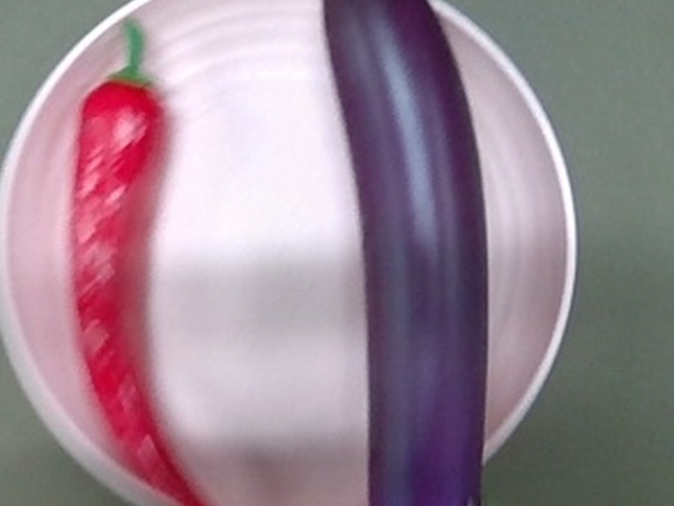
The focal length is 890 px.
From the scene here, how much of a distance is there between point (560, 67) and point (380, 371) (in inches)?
4.98

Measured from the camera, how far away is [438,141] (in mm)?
267

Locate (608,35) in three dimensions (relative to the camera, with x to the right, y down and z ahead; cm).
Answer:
(9.2, -7.5, 32.7)

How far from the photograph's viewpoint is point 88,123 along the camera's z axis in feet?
0.951

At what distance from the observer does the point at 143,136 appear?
293mm

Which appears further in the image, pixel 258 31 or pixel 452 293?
pixel 258 31

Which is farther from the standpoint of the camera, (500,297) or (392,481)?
(500,297)

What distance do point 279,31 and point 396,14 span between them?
5.7cm

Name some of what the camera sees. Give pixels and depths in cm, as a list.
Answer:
- pink plate [254, 300]: 32.4 cm
- eggplant [415, 277]: 27.1 cm
- chili pepper [118, 277]: 29.7 cm

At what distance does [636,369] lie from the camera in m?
0.336

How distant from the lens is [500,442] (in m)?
0.308

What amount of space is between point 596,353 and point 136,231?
16.9 centimetres

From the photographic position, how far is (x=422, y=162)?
0.875ft

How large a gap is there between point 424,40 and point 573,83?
0.267 feet

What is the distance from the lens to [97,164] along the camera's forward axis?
0.290 metres

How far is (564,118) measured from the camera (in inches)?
12.94

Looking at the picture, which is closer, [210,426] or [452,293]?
[452,293]

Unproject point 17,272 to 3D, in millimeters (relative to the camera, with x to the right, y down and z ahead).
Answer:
(-112, 7, 299)
